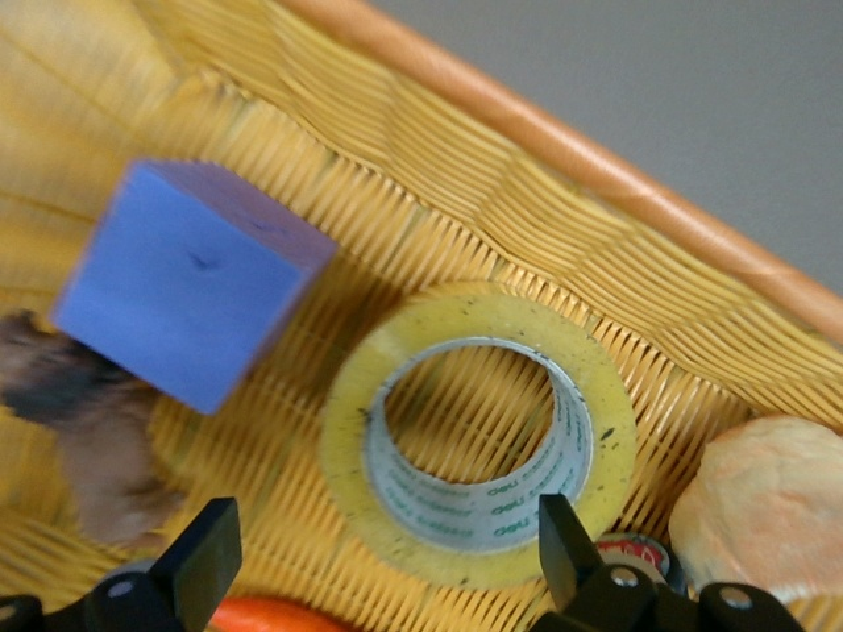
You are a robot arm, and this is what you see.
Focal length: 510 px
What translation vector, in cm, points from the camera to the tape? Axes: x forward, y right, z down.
(19.8, 1.2, 8.4)
